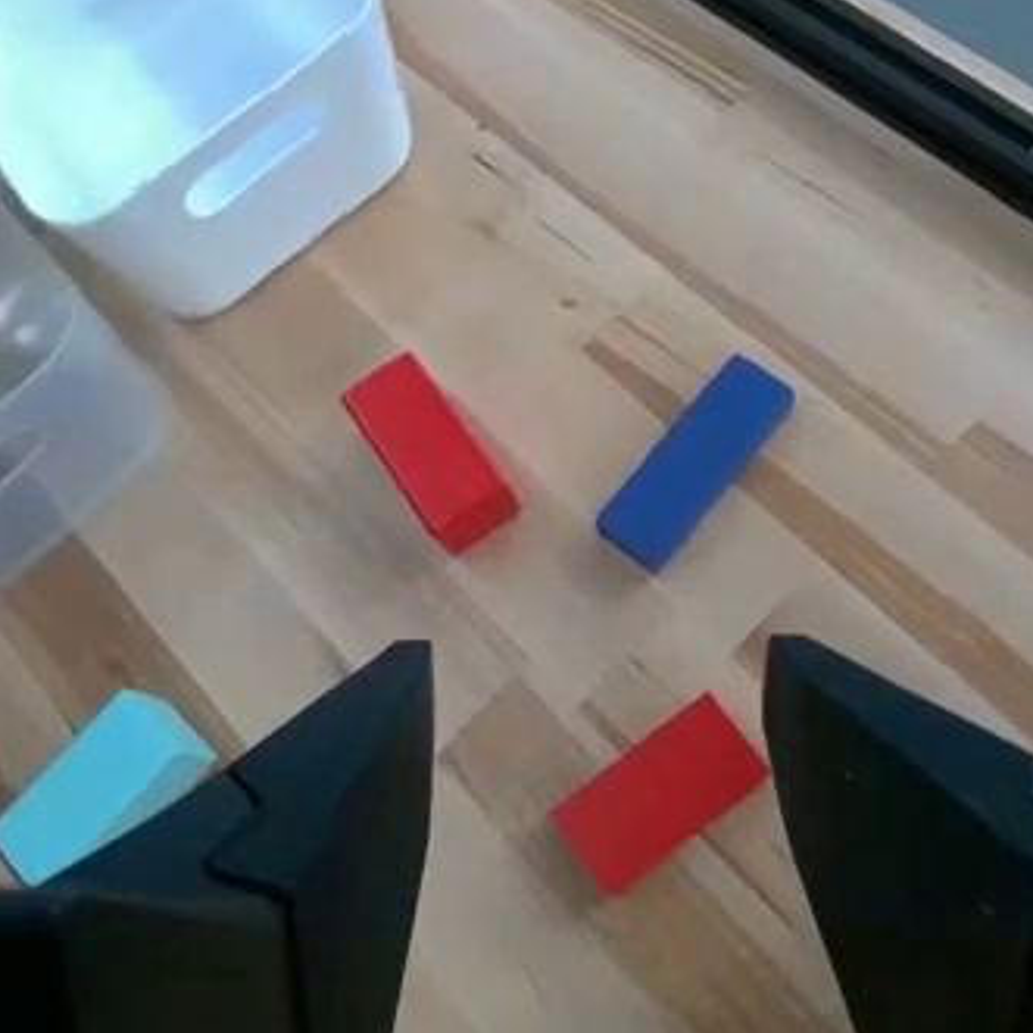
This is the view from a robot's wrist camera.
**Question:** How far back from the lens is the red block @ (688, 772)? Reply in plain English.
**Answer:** Maybe 30.0 cm.

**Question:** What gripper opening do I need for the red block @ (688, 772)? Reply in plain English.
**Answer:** I'd say 3.0 cm.

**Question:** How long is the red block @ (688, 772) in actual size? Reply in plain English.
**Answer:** Around 6.0 cm long.

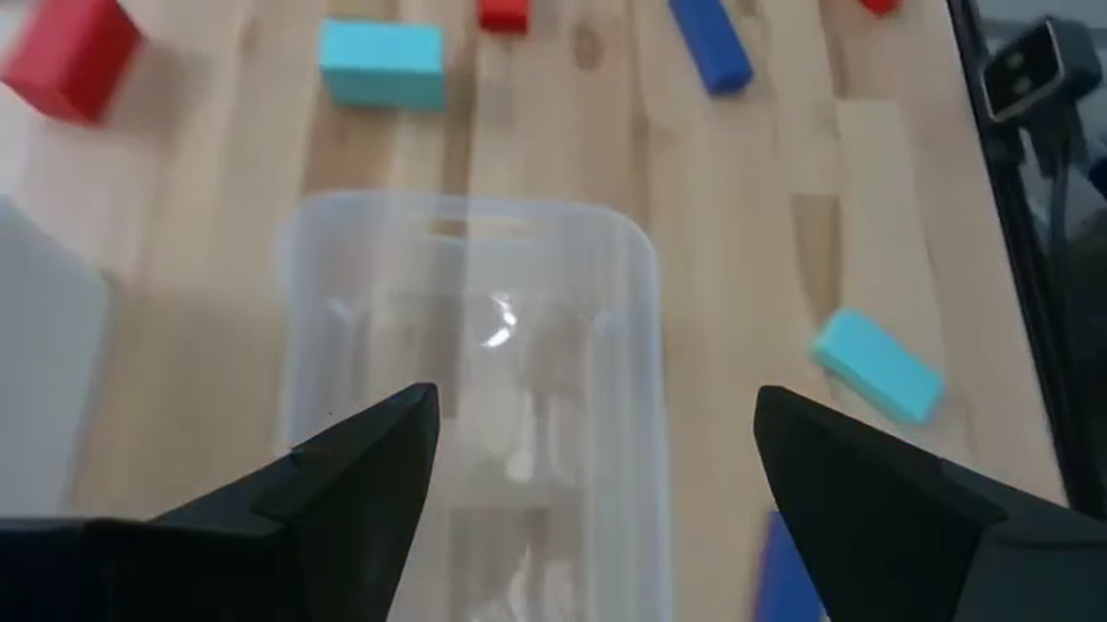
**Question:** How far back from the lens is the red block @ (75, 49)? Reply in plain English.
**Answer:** Maybe 26.8 cm.

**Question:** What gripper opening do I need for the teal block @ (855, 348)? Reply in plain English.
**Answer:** I'd say 3.3 cm.

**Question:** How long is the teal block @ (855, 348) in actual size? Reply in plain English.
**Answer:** Around 7.0 cm long.

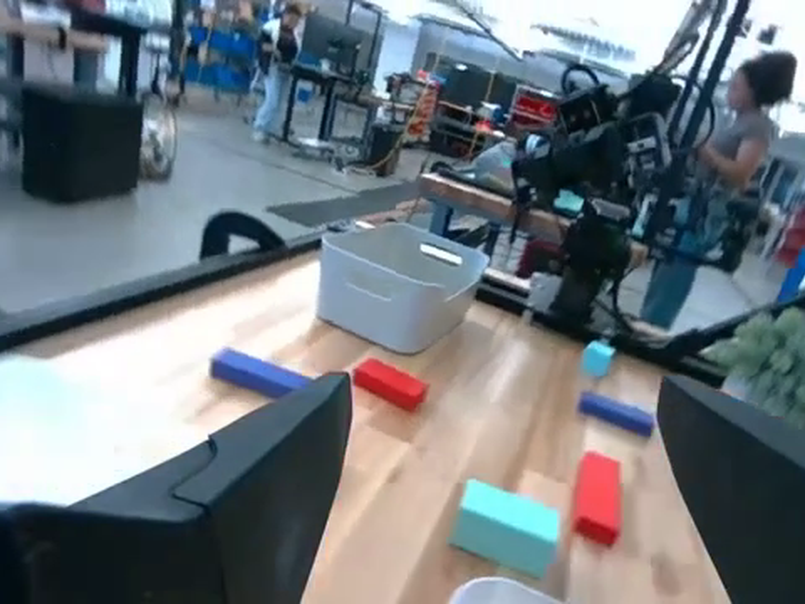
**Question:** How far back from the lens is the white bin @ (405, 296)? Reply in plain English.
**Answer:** Maybe 52.5 cm.

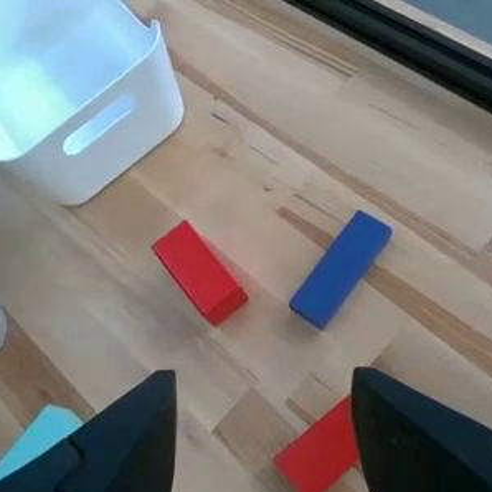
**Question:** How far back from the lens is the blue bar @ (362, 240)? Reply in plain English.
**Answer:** Maybe 33.1 cm.

